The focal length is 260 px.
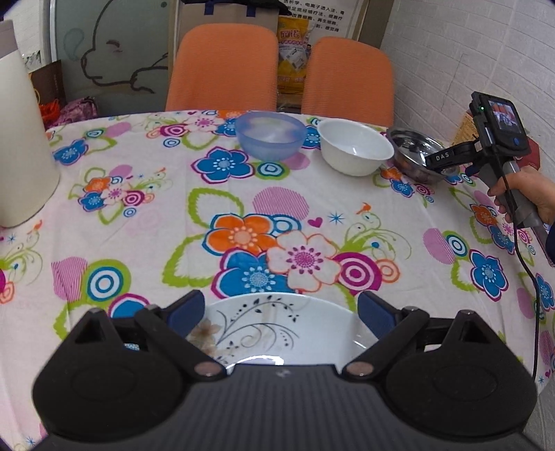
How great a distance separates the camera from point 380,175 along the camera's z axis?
372 millimetres

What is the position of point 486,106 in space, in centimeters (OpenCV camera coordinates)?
(25.6, -15.8, 22.6)

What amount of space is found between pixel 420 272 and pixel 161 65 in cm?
147.3

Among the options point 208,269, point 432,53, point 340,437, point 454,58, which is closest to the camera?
point 340,437

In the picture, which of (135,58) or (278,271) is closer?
(278,271)

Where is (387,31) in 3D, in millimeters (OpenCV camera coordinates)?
(532, -1050, 984)

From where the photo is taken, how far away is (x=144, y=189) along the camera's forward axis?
27.3cm

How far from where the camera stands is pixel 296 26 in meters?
0.943

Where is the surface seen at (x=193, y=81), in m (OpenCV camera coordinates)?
(-0.309, -0.493, 0.709)

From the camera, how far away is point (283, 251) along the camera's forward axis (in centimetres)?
24.7

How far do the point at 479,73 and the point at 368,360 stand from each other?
960 millimetres

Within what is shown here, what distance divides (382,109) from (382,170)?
26.03 inches

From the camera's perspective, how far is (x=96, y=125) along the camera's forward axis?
0.362 m

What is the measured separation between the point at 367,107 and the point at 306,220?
2.609ft

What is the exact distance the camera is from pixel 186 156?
0.324 meters

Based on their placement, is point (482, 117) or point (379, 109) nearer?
point (482, 117)

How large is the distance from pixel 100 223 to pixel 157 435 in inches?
10.48

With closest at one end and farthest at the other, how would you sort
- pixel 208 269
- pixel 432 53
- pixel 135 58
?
pixel 208 269 → pixel 432 53 → pixel 135 58

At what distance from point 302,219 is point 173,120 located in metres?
0.304

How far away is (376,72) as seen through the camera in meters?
0.806

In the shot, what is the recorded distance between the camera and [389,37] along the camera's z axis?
3.231 ft

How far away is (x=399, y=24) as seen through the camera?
882 millimetres

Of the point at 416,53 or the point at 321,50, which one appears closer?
the point at 321,50
